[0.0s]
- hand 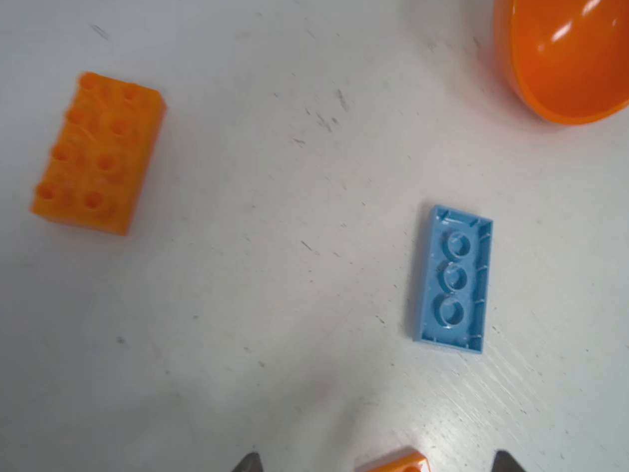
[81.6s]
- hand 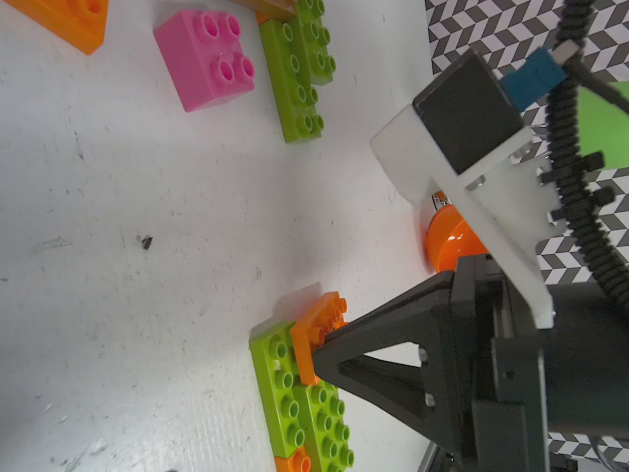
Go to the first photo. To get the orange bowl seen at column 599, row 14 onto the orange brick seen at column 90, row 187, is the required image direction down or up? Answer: down
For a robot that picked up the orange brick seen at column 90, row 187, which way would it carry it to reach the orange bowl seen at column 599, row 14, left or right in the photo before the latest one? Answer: right
